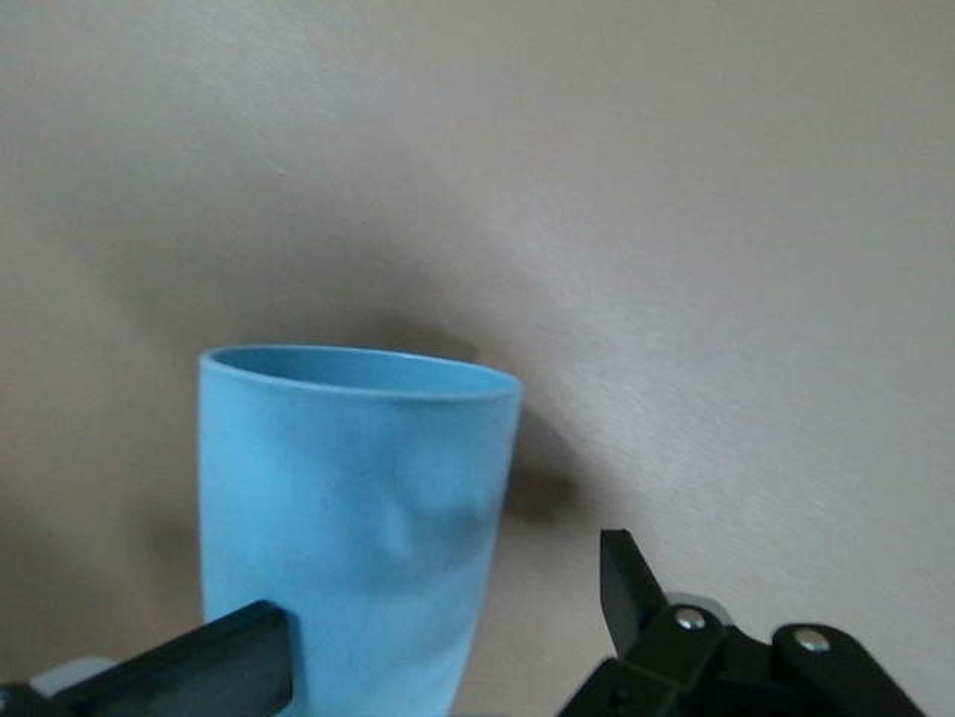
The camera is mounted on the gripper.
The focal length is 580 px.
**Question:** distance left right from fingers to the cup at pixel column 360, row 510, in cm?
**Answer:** Approximately 1.5 cm to the left.

